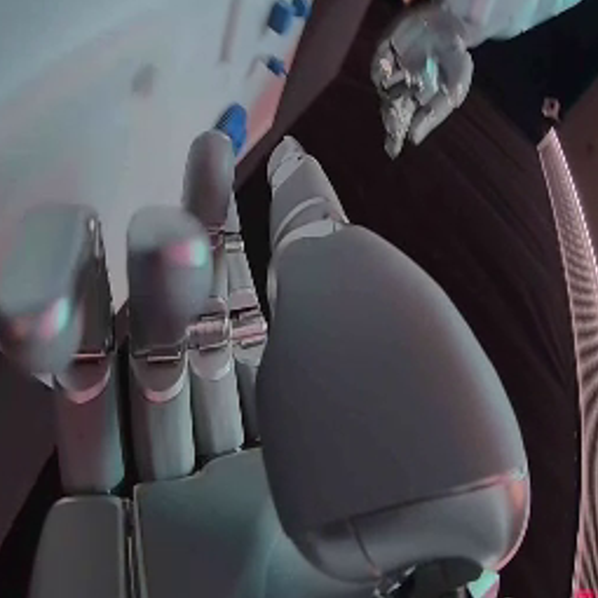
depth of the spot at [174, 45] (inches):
6.0
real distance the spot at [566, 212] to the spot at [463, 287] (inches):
59.9
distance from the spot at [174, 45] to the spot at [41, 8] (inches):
3.7
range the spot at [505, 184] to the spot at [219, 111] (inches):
74.1
